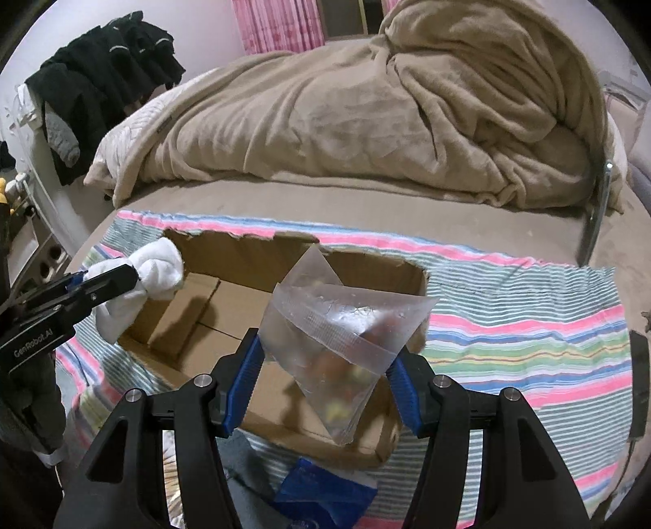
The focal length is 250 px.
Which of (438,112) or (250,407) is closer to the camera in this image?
(250,407)

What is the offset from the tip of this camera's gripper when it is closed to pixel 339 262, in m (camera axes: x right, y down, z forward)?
(0.011, -0.040, 0.044)

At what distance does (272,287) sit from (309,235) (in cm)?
7.5

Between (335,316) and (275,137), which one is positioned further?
(275,137)

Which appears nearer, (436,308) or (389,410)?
(389,410)

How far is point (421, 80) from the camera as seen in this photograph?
0.917 ft

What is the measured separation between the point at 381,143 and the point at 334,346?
1.071 ft

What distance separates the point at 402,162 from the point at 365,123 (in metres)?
0.079

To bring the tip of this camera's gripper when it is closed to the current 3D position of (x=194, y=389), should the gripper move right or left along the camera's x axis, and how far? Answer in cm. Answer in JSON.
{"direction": "left", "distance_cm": 4.3}

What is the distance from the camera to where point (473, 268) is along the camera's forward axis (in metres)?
0.221

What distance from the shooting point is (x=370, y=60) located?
16.52 inches

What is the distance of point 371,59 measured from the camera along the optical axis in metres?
0.422

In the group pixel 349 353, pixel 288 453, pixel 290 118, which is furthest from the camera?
pixel 290 118

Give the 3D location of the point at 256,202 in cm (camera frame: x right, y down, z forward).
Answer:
(-11.0, -10.9, 40.2)

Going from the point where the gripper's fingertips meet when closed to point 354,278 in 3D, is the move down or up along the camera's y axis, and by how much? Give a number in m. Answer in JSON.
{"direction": "up", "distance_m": 0.029}

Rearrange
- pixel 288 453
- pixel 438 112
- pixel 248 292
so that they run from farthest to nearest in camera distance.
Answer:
pixel 438 112
pixel 248 292
pixel 288 453

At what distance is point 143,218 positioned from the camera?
348mm

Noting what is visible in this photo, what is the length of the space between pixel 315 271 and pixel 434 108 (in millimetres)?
325

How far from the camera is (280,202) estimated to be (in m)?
0.390

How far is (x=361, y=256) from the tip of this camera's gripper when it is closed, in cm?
6.1

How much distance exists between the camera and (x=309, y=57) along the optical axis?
45.3 cm

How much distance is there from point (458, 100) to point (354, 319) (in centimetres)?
35.6

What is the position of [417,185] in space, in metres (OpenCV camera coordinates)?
(0.150, -0.128, 0.358)

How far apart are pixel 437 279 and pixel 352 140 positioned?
243mm

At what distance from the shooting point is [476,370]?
149 millimetres

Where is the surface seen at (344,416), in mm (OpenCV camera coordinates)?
(9, 60, 87)

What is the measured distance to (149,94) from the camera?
3.486 ft
